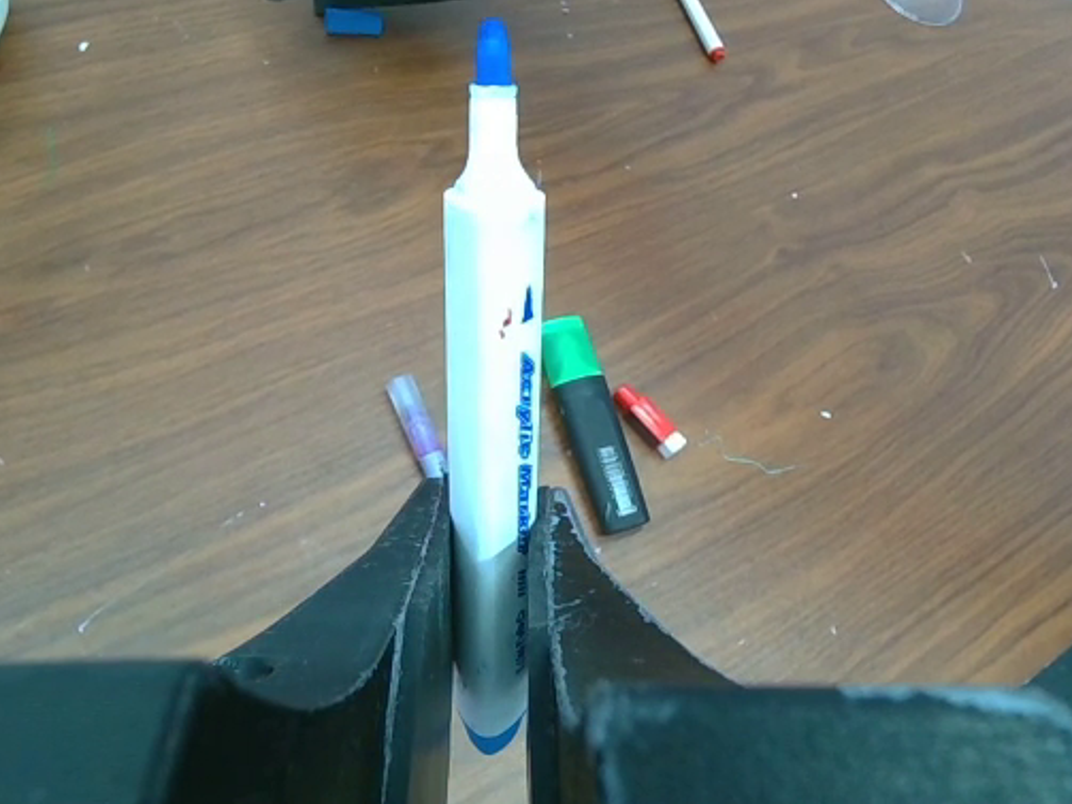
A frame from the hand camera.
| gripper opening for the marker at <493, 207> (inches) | 0.5 |
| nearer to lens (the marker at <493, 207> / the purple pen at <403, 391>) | marker |
